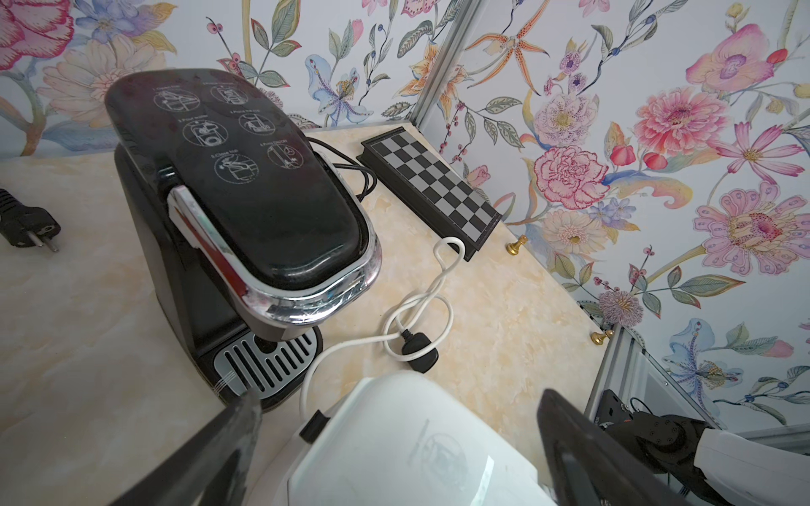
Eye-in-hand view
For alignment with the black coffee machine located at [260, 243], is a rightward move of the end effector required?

Nope

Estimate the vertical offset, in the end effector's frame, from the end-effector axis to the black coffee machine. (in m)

Up by 0.022 meters

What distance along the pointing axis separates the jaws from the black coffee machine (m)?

0.072 meters

